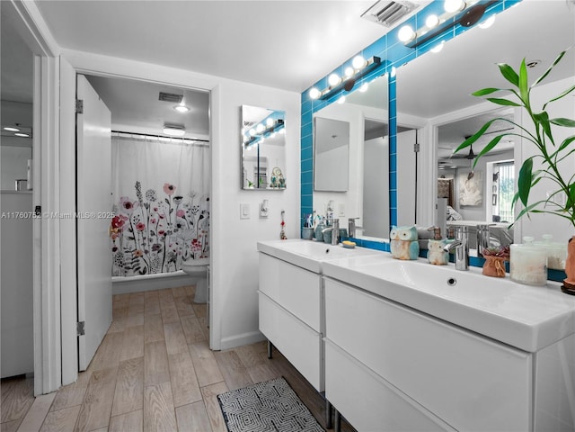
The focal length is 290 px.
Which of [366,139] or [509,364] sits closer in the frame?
[509,364]

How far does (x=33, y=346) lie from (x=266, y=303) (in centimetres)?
155

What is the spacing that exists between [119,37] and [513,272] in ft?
7.83

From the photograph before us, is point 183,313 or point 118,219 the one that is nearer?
point 183,313

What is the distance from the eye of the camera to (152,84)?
239 centimetres

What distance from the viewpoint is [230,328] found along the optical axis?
95.1 inches

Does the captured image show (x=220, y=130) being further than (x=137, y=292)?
No

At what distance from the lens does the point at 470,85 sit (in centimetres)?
137

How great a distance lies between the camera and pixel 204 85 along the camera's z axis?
230cm

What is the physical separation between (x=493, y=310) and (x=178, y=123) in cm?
375

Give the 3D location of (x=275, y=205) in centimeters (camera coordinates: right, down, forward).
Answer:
(-11, -9, 259)

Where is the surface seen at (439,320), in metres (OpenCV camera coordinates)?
(0.47, 0.32, 0.90)

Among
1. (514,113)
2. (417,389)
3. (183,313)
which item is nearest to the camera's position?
(417,389)

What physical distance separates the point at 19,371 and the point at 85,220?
41.8 inches

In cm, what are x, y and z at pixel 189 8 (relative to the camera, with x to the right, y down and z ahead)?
(-52, -109, 154)

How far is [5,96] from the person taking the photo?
9.04ft

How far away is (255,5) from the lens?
1.52 metres

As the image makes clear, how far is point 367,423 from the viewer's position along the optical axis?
3.95ft

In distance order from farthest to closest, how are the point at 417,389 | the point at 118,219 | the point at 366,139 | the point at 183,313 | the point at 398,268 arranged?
the point at 118,219, the point at 183,313, the point at 366,139, the point at 398,268, the point at 417,389

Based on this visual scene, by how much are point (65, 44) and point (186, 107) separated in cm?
127

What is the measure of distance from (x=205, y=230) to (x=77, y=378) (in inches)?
92.3

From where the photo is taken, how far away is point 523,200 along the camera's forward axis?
0.89m

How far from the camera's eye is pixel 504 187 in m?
1.26
